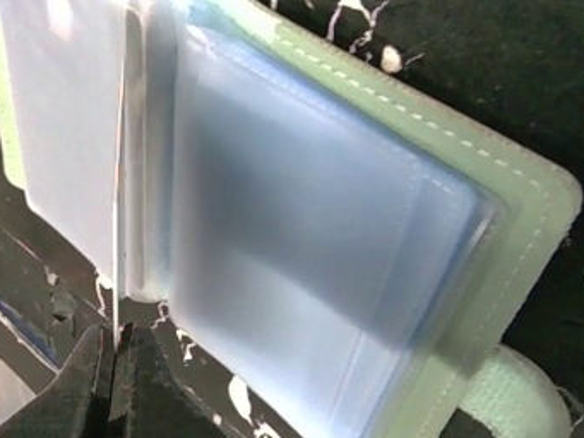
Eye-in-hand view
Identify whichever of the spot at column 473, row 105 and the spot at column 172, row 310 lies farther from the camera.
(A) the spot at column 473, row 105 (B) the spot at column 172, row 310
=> B
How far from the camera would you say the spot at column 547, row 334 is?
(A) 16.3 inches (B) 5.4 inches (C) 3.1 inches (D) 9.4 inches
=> B
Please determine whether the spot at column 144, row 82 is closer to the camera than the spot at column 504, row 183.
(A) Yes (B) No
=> B
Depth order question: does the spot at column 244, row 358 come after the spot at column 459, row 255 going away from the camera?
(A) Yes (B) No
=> A
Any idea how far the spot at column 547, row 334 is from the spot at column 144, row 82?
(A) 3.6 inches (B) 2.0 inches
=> A
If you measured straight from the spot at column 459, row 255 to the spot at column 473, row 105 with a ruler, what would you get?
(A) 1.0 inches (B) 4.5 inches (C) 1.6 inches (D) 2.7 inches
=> A
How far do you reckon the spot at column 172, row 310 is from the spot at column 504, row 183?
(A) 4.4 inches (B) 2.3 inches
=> A
